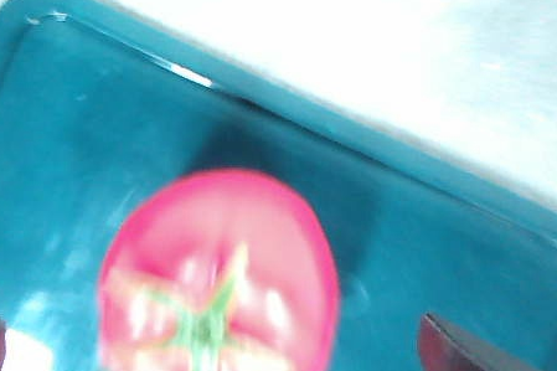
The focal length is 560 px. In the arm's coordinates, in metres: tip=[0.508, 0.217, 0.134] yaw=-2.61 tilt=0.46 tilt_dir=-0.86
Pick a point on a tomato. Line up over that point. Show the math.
Tomato: pixel (220, 293)
Spot straight below the gripper: (223, 318)
Gap right in the image ≈ -0.001 m
Gap up in the image ≈ 0.006 m
Image right, in the arm's axes = (cos(yaw), sin(yaw)) = (cos(-2.61), sin(-2.61)) = (-0.862, -0.507)
Image up, in the arm's axes = (-sin(yaw), cos(yaw)) = (0.507, -0.862)
Move = gap right × image right + gap up × image up = -0.001 × (-0.862, -0.507) + 0.006 × (0.507, -0.862) = (0.004, -0.005) m
Goal = tip + move = (0.508, 0.217) + (0.004, -0.005) = (0.512, 0.212) m
Length of the move = √(0.004² + (-0.005)²) = 0.006 m
Lined up before the move (within 0.02 m)? 0.006 < 0.02, so yes
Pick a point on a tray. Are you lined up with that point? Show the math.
Tray: pixel (84, 108)
Spot straight below the gripper: (223, 318)
Gap right in the image ≈ -0.058 m
Gap up in the image ≈ 0.071 m
Image right, in the arm's axes = (cos(yaw), sin(yaw)) = (cos(-2.61), sin(-2.61)) = (-0.862, -0.507)
Image up, in the arm's axes = (-sin(yaw), cos(yaw)) = (0.507, -0.862)
Move = gap right × image right + gap up × image up = -0.058 × (-0.862, -0.507) + 0.071 × (0.507, -0.862) = (0.086, -0.032) m
Goal = tip + move = (0.508, 0.217) + (0.086, -0.032) = (0.594, 0.185) m
Length of the move = √(0.086² + (-0.032)²) = 0.092 m
Lined up (within 0.02 m)? 0.092 ≥ 0.02, so no
